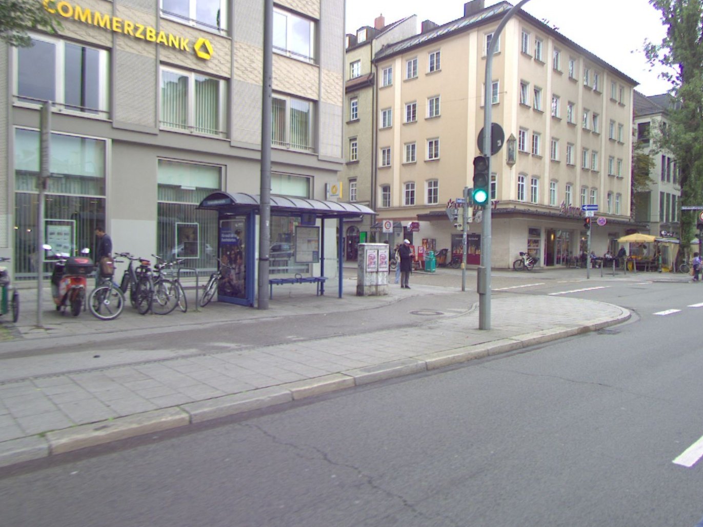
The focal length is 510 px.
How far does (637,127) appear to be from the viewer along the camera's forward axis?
168ft

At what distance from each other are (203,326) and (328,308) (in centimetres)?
372

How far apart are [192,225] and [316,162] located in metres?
5.99

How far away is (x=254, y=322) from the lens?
30.7 ft

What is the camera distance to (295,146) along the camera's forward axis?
69.2 ft

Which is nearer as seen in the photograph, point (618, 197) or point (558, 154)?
point (558, 154)

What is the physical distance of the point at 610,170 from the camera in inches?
1706

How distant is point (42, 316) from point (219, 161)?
1062cm

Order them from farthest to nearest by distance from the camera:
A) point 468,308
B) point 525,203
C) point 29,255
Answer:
point 525,203 > point 29,255 > point 468,308

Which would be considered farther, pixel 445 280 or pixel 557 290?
pixel 445 280

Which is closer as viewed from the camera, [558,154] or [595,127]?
[558,154]

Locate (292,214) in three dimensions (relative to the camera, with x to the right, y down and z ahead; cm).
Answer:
(-170, -136, 1439)

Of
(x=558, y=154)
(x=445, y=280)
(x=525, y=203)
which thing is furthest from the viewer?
(x=558, y=154)

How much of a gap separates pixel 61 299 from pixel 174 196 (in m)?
9.32

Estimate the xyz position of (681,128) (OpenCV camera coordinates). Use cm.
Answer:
(2008, -791, 3215)

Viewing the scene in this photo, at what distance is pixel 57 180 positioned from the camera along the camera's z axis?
1518 centimetres

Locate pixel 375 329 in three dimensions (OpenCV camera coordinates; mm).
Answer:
(407, 1136, 9219)

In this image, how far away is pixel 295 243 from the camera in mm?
14369

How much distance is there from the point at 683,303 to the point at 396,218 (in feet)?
84.3

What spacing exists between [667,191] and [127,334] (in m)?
58.7

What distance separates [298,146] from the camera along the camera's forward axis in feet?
70.3

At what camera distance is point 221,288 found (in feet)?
41.4

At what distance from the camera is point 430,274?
29.3m
